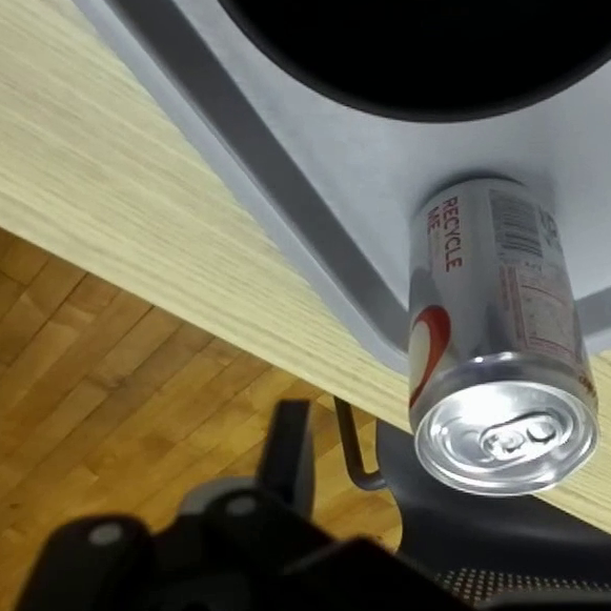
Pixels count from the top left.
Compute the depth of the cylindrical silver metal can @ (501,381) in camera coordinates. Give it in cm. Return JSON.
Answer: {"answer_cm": 21.2}
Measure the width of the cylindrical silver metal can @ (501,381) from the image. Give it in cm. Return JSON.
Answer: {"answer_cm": 5.3}
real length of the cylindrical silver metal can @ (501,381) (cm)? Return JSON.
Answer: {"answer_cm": 11.1}
